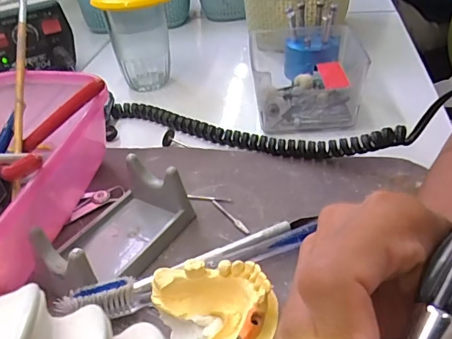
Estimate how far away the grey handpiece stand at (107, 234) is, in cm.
28.5
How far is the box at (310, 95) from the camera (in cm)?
42.4
